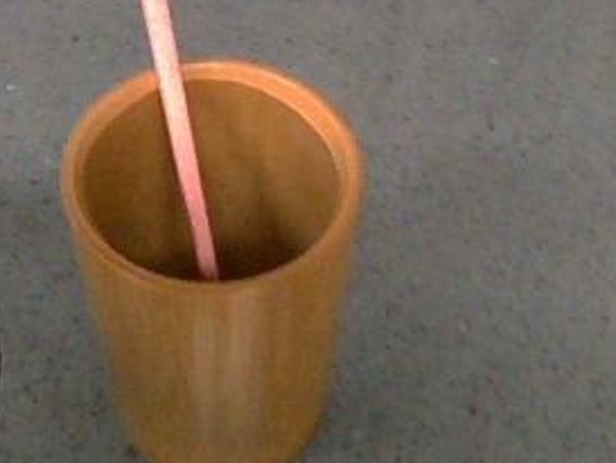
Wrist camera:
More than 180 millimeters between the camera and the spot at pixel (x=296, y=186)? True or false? True
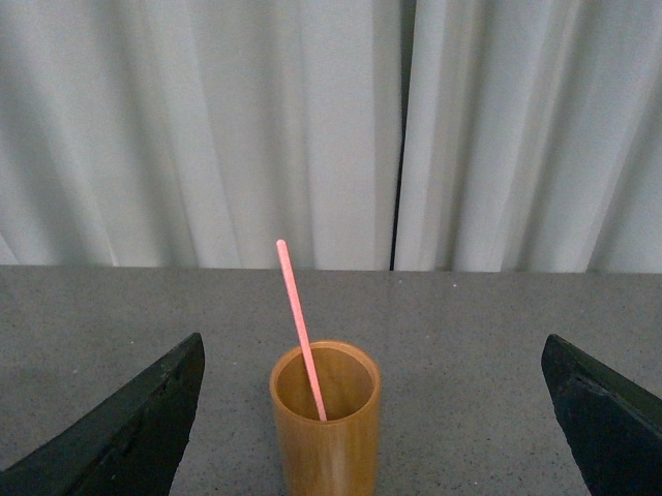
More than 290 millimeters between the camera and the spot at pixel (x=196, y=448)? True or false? True
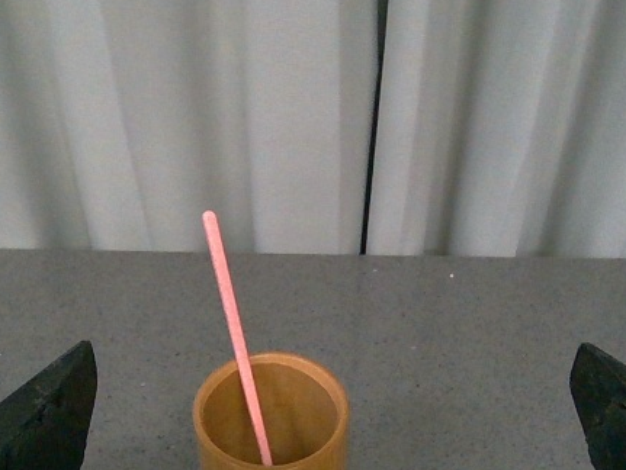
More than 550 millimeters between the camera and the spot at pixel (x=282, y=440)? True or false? False
